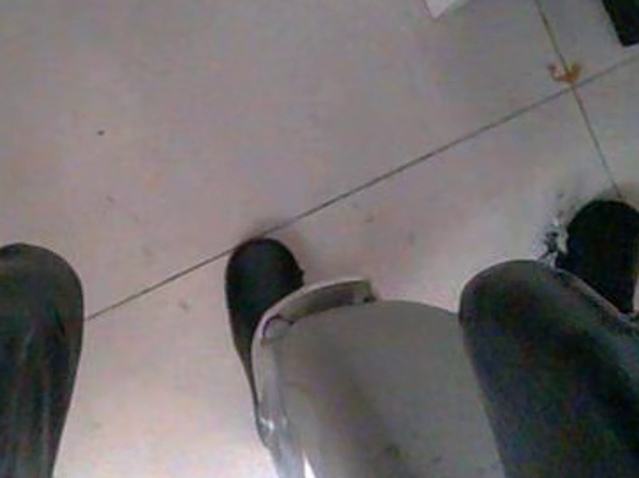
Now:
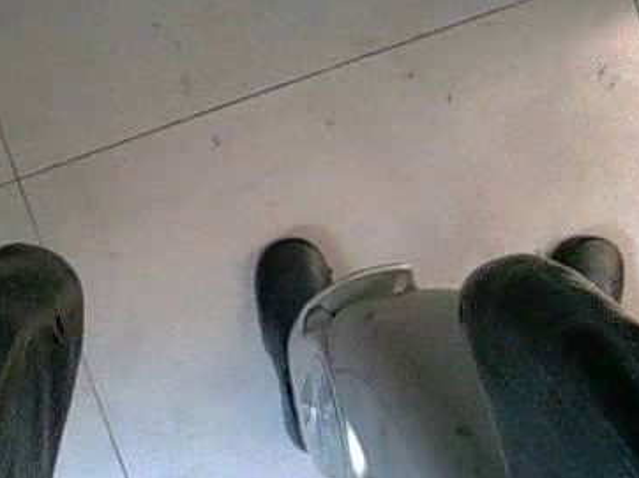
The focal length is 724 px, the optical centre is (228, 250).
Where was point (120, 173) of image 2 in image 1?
[94, 347]
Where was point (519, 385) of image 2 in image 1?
on the gripper
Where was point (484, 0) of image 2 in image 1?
[436, 138]
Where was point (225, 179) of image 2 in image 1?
[197, 341]
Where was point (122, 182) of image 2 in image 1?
[97, 355]
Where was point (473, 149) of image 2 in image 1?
[441, 285]
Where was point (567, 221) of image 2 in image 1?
hidden
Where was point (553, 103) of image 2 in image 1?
[515, 231]
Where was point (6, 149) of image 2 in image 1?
out of view
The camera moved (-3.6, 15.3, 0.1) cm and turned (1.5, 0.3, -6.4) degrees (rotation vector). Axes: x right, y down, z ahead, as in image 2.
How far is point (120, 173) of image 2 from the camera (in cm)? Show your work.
In image 1: (94, 347)
Lens distortion: small
With the camera's turn undone = (94, 347) rotated by (-1.5, -0.3, 6.4) degrees = (79, 351)
Disparity in y = 351 - 173 = 178 px
Pixels from centre = 351 - 250 = 101 px
Depth = (focal length * move down - pixels from centre * move ahead) / disparity = (724 * 15.3 - 101 * 0.1) / 178 = (11077.2 - 10.1) / 178 = 11067.1 / 178 = 62.2 cm
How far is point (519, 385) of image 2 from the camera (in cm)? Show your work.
In image 1: it moves with the camera, so can't triangulate
Depth ≈ 8.6 cm
